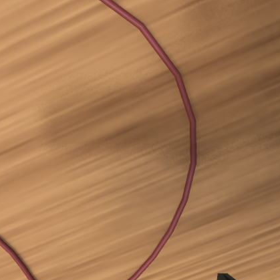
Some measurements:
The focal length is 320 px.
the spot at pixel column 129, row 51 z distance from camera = 6.9 inches
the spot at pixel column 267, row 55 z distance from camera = 7.4 inches
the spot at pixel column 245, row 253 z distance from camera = 9.2 inches
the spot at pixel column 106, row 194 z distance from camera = 8.0 inches
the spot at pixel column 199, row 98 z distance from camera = 7.5 inches
